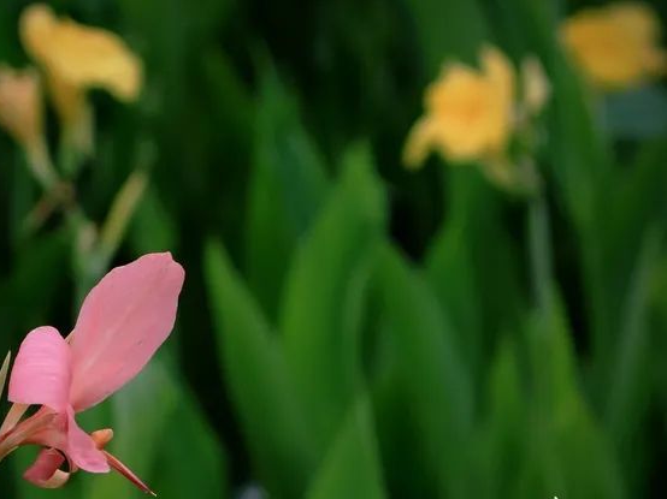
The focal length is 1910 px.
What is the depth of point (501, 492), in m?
1.494
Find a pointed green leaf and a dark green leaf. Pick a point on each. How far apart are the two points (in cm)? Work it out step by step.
Pointed green leaf: pixel (332, 297), depth ≈ 154.8 cm
Dark green leaf: pixel (258, 384), depth ≈ 151.6 cm
Offset in the image plane ≈ 9.4 cm
Depth offset = 154.8 - 151.6 = 3.2 cm
Straight-line distance = √(offset in the image plane² + depth offset²) = √(9.4² + 3.2²) = 9.9 cm
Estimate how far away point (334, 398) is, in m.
1.553
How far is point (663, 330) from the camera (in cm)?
175.1
